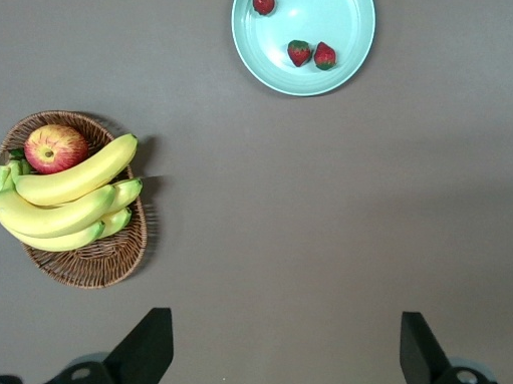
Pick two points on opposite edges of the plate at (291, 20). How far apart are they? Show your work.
Physical size: about 19.9 cm
Edges: (232, 20), (374, 20)
Size in pixels = 374 - 232 = 142 px
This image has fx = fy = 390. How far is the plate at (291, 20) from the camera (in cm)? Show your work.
Depth = focal length * physical size / size in pixels = 390 * 19.9 / 142 = 54.7 cm
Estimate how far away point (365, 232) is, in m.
0.62
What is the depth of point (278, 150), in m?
0.60
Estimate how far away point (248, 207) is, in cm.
61.5
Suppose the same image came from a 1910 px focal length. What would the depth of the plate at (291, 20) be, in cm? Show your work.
Depth = focal length * physical size / size in pixels = 1910 * 19.9 / 142 = 267.7 cm
